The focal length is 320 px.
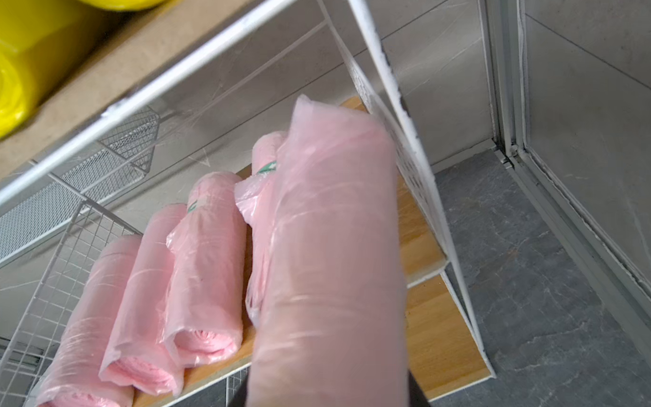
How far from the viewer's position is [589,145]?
36.0 centimetres

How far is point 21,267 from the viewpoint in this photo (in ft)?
2.051

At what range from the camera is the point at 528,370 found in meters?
0.336

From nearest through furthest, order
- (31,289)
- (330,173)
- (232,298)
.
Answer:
(330,173) → (232,298) → (31,289)

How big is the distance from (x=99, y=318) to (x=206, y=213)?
0.348 feet

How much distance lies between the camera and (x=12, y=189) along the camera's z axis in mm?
103

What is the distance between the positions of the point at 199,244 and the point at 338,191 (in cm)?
15.2

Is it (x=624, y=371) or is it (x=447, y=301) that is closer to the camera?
(x=624, y=371)

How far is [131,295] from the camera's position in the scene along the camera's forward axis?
222 mm

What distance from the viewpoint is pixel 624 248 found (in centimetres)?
37.9

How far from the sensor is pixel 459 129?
498 millimetres

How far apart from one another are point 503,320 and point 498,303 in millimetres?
19

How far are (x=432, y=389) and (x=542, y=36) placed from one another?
0.393 m

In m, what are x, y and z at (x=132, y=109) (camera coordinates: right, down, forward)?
(-0.052, -0.024, 0.087)

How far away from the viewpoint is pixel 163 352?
7.89 inches

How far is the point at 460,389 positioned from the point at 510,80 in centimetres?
37.5

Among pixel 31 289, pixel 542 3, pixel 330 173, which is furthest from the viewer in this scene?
pixel 31 289

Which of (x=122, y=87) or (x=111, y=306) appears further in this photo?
(x=111, y=306)

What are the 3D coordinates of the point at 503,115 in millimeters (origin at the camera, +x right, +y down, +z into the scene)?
(268, -124, 467)

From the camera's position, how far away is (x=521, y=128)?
1.560 ft

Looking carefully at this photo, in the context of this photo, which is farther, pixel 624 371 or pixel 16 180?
pixel 624 371

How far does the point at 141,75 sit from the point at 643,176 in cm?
42.2

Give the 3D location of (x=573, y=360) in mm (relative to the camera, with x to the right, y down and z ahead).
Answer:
(254, 149, 323)
